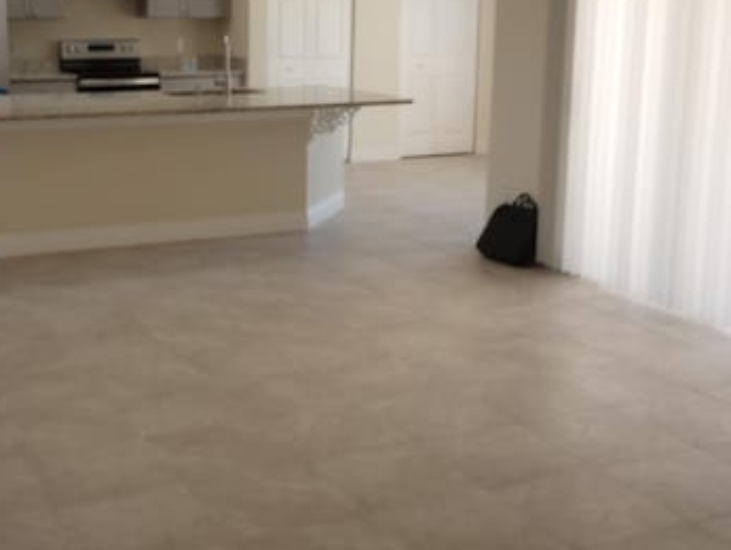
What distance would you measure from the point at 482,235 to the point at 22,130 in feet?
8.90

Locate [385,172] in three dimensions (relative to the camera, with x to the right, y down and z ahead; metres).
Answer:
(0.17, -0.88, 9.25)

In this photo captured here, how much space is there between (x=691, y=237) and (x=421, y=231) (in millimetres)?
2154

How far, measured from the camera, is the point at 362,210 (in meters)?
7.61

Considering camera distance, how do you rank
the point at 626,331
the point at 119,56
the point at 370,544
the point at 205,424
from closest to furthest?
1. the point at 370,544
2. the point at 205,424
3. the point at 626,331
4. the point at 119,56

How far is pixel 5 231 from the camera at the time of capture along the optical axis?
234 inches

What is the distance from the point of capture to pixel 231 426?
3795 mm

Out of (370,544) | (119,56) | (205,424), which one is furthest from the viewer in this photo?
(119,56)

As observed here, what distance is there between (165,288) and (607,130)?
7.80 ft

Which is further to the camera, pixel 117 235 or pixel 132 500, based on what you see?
pixel 117 235

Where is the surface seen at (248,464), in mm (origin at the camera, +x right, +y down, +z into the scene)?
(-383, 614, 3504)

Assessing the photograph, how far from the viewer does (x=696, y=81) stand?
5.01 meters

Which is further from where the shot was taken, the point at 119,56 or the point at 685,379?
the point at 119,56

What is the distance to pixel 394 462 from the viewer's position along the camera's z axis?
11.7 feet

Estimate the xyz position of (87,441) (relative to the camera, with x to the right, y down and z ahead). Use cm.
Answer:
(-95, 57, 361)

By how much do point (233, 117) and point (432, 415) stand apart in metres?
2.89

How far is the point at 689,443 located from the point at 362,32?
6.27 m

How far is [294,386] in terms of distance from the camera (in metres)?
4.21

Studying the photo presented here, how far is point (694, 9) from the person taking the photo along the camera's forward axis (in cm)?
496

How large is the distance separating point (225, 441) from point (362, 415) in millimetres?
543

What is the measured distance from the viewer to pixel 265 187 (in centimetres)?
670

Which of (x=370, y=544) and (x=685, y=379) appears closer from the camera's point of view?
(x=370, y=544)

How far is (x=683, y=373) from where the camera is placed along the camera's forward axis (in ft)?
14.8
